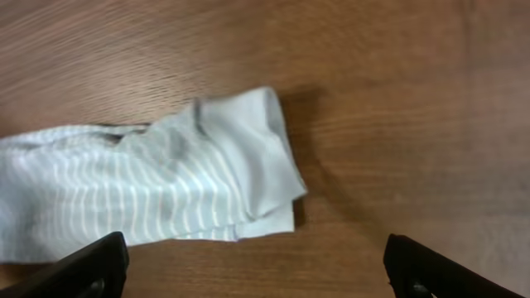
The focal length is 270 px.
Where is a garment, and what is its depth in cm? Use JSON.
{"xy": [186, 177], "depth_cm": 16.5}
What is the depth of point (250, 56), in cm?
15.3
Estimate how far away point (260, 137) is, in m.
0.144
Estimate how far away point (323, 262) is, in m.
0.164
